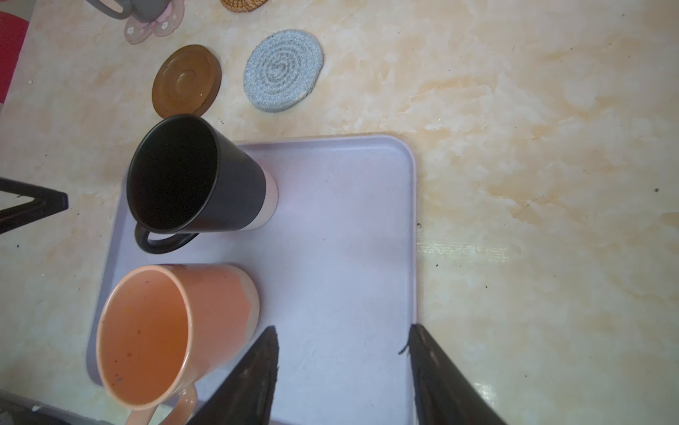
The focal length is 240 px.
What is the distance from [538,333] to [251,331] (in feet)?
0.82

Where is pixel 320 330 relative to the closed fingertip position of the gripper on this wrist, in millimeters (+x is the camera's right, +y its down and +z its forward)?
(-20, 66, 138)

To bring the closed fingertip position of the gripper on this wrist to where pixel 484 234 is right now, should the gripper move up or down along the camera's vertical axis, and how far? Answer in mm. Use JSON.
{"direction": "up", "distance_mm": 24}

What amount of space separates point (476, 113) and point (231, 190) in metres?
0.24

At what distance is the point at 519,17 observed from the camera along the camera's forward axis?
24.1 cm

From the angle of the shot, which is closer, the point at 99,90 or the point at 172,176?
the point at 172,176

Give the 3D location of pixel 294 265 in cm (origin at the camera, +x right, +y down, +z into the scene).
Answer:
(-5.1, 6.1, 25.1)

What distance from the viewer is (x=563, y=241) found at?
0.20m

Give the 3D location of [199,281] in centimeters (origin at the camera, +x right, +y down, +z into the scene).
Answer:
(-11.3, 5.8, 18.7)

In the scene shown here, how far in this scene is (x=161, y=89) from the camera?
34.3cm

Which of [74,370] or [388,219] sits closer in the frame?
[388,219]

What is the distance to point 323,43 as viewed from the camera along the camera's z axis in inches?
11.65

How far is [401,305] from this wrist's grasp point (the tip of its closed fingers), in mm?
140

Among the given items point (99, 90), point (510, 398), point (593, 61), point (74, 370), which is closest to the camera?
point (510, 398)

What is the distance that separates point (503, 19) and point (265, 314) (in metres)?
0.38

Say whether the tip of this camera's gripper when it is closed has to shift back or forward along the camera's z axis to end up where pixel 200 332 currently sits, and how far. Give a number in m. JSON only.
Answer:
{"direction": "forward", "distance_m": 0.073}

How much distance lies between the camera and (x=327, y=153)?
0.26 meters

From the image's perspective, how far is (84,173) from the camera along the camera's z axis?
365 mm

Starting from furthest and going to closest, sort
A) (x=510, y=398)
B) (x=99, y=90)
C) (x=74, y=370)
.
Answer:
(x=99, y=90), (x=74, y=370), (x=510, y=398)

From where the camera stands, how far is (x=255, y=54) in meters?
0.31

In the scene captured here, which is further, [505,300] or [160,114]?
[160,114]

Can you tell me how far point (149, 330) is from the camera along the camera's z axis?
0.21 metres

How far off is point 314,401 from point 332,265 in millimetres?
117

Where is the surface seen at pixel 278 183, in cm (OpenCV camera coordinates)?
(-7.4, -2.1, 27.4)

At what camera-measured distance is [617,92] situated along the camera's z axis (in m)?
0.21

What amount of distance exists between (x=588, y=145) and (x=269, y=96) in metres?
0.33

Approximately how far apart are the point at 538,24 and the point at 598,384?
297mm
